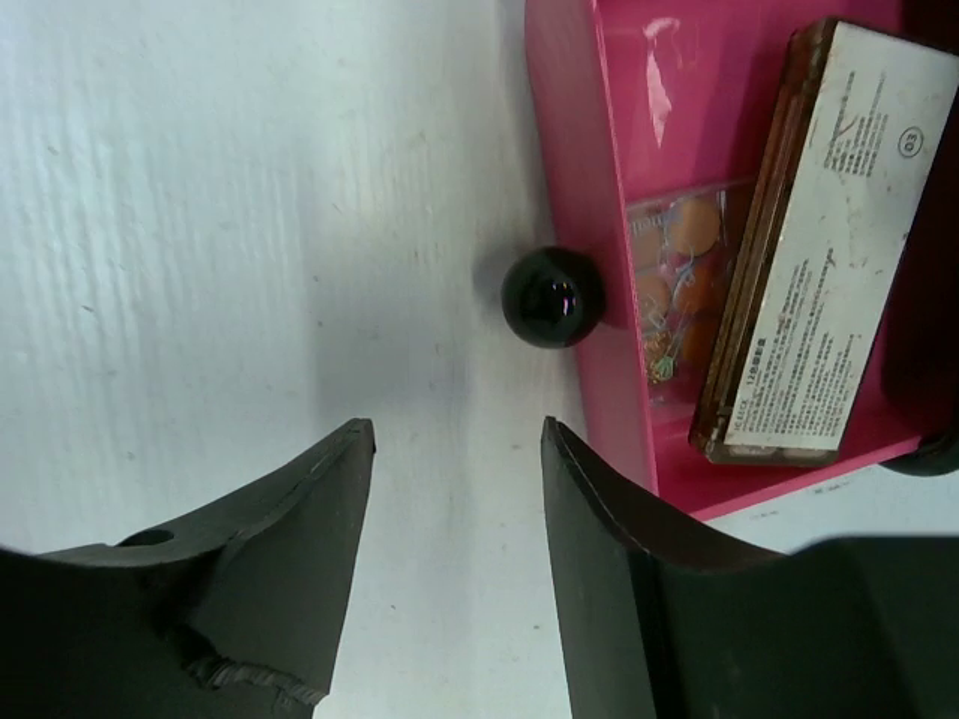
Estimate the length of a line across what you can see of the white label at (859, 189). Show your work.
True size: about 12.0 cm
Edge pixels: (789, 446), (901, 41)
Apparent size = sqrt((901 - 789)^2 + (446 - 41)^2) = 420 px
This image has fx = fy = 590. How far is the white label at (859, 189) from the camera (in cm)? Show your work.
Depth = focal length * true size / apparent size = 590 * 12.0 / 420 = 16.9 cm
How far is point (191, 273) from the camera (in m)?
0.165
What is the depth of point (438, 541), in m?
0.213
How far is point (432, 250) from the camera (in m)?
0.184
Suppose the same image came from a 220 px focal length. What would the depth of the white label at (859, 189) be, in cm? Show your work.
Depth = focal length * true size / apparent size = 220 * 12.0 / 420 = 6.3 cm
